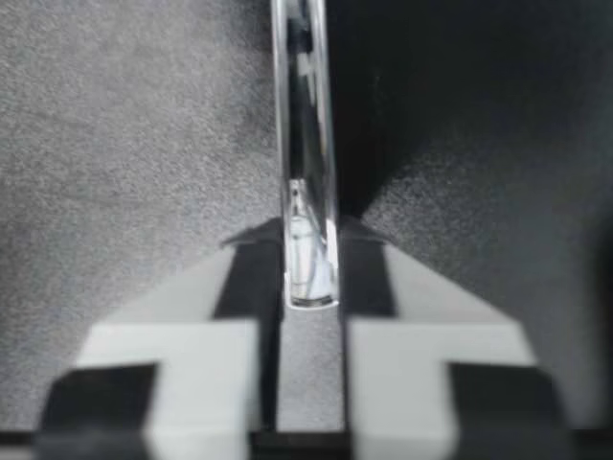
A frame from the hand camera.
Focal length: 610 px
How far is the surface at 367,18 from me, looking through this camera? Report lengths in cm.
14 cm.
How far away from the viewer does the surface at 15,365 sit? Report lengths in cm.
23 cm.
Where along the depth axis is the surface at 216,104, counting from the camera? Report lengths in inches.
6 in.
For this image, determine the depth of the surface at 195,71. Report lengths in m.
0.15 m.
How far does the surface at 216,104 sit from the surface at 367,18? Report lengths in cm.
4 cm.
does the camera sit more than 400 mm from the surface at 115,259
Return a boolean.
False
